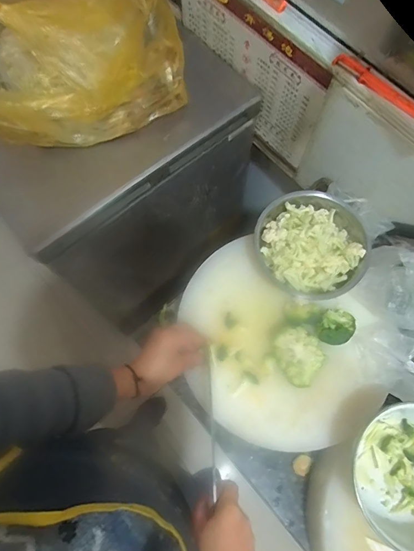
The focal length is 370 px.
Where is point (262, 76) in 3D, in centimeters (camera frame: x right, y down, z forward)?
(11.8, -42.2, 78.7)

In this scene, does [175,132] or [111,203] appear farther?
[175,132]

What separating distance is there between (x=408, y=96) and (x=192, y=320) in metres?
0.526

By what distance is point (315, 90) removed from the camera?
69.8cm

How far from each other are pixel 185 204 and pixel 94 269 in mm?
276

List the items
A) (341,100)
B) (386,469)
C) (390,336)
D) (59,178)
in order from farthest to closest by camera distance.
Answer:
(59,178) > (341,100) > (390,336) > (386,469)

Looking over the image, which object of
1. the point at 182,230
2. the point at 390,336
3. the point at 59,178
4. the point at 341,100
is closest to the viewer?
the point at 390,336

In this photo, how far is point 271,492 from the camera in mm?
617

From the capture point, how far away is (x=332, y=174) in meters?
0.806

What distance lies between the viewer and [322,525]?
51.8 cm

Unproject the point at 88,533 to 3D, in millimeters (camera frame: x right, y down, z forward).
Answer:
(-80, 174, 243)

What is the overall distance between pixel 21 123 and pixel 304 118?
21.03 inches

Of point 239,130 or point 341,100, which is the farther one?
point 239,130

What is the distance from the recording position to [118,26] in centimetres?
58.3

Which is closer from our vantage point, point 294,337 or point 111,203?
point 294,337

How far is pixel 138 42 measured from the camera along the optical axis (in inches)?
24.96

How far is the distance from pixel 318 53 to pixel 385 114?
0.165 m

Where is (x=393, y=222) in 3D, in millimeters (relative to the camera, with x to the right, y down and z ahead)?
(371, -105, 723)

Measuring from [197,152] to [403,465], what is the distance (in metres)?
0.682

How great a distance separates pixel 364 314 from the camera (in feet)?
2.142

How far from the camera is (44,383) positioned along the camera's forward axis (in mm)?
433

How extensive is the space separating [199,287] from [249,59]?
0.517 m

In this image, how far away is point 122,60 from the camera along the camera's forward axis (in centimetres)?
61.9
